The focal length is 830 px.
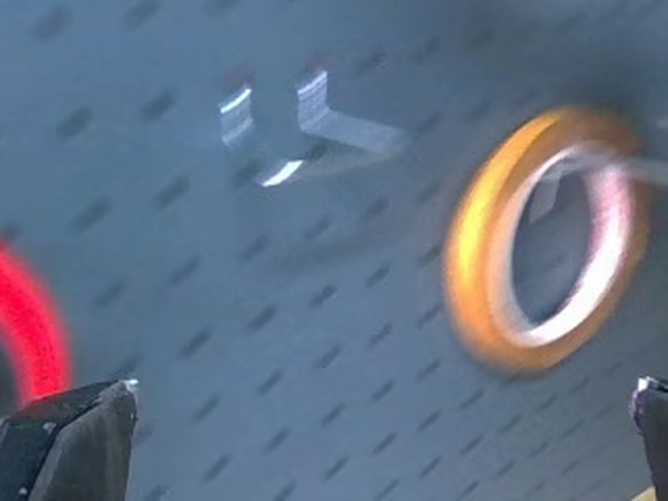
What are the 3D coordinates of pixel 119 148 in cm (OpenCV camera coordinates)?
(-5.7, -2.6, 21.9)

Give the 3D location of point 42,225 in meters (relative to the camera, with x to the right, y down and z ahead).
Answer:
(-0.075, -0.006, 0.211)

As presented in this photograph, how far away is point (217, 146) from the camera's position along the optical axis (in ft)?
0.773

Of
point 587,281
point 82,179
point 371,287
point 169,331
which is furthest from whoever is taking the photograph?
point 587,281

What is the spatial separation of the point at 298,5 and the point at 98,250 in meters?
0.089

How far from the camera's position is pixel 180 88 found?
0.224 metres

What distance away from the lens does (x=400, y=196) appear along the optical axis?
0.284 meters

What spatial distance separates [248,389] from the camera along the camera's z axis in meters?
0.271

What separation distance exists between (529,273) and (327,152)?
0.390ft

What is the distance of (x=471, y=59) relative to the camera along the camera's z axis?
0.284m

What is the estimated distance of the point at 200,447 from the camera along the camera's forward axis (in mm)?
266

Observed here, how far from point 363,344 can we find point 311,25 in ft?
0.369

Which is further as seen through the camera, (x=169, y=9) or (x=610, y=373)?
(x=610, y=373)

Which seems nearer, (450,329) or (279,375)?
(279,375)

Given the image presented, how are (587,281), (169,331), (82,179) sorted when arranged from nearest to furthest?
1. (82,179)
2. (169,331)
3. (587,281)

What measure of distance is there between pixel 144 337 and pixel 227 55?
0.275ft

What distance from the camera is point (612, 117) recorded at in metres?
0.339

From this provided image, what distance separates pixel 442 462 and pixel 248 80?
0.191 m

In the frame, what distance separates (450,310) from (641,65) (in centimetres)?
12.8

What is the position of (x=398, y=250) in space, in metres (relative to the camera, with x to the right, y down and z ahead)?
(0.022, 0.001, 0.291)

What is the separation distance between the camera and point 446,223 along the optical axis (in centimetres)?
30.2

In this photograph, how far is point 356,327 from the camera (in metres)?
0.290
